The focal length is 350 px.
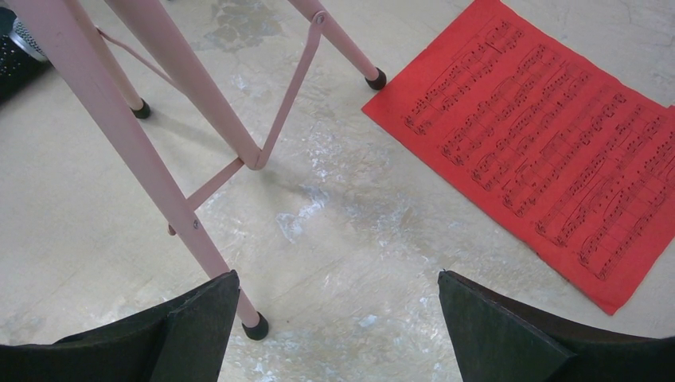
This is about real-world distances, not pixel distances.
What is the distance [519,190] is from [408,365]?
0.190 meters

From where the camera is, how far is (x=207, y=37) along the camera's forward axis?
401 millimetres

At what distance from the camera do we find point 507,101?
1.169 feet

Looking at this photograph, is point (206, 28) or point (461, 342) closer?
point (461, 342)

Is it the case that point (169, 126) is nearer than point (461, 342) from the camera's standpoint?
No

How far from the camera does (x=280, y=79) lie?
37.9 centimetres

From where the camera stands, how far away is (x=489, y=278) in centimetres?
30.6

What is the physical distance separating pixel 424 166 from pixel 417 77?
103mm

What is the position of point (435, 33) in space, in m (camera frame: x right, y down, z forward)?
(0.103, -0.181, 0.386)

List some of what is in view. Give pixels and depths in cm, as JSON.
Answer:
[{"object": "tripod legs", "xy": [137, 138], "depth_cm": 14.0}, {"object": "red page", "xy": [550, 152], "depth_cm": 33.7}]

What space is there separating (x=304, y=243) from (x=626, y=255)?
0.291 m

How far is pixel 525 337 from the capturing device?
0.079 m

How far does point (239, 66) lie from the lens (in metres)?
0.387

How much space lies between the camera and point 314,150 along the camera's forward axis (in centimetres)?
35.2

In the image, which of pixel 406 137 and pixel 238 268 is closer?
pixel 238 268

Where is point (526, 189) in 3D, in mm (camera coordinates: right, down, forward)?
(175, -6, 328)

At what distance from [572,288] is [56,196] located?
50.6 centimetres

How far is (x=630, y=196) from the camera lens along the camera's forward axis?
32.0 cm
